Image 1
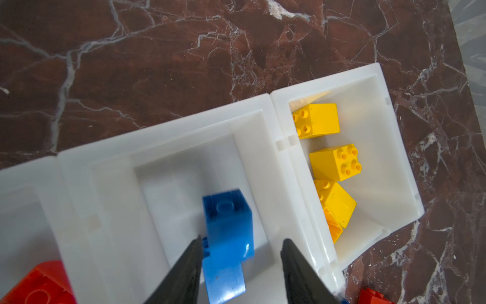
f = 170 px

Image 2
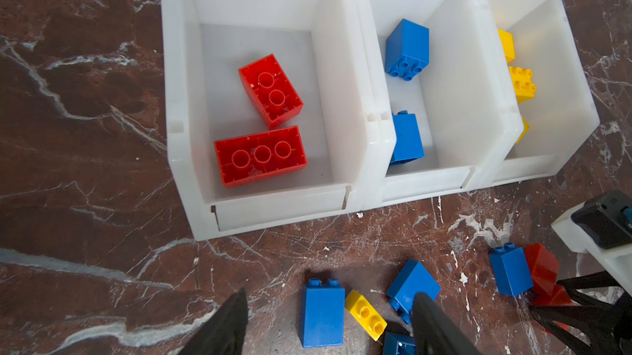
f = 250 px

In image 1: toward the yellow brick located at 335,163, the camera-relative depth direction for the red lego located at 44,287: farther
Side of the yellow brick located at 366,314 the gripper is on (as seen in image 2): left
